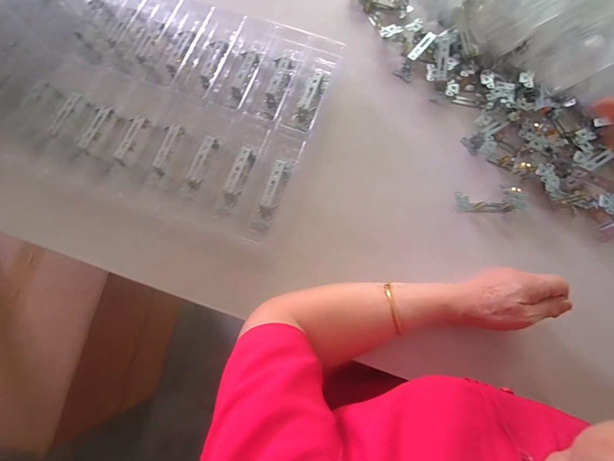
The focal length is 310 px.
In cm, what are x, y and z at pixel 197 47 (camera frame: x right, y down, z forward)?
(-17.0, -28.3, 48.7)

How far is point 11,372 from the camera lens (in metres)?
0.634

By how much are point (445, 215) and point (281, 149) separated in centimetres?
26.4

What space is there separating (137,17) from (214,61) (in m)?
0.154

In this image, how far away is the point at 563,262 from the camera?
480mm

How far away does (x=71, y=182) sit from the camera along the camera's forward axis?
433mm

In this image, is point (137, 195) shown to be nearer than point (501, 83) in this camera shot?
Yes

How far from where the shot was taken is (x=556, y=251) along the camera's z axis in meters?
0.480

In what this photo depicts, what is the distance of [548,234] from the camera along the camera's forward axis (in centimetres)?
47.6

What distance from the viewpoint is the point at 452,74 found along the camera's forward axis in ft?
1.668

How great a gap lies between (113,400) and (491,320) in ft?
2.975

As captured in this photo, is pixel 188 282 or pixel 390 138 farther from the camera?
pixel 390 138

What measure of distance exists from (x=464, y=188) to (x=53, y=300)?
0.862 m

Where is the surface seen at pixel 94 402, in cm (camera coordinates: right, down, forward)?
(-50.3, 40.8, 74.4)

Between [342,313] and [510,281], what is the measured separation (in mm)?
200

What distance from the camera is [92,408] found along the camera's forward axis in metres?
0.736

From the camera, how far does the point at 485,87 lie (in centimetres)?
50.3

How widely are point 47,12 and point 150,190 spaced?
331 millimetres

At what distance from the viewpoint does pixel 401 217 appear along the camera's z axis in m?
0.480

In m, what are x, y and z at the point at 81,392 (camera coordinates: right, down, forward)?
(-0.496, 0.355, 0.690)
